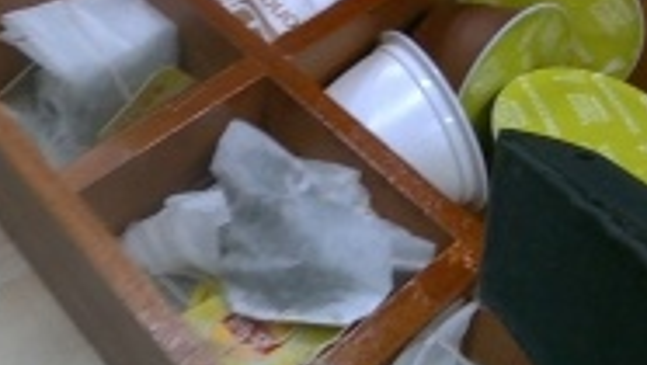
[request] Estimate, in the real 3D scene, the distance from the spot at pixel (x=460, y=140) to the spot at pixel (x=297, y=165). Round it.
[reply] 4 centimeters
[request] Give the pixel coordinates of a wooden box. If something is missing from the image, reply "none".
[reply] (x=1, y=168)
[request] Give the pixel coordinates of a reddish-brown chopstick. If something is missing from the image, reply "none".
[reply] none
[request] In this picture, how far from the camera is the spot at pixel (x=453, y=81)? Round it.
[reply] 21 centimeters
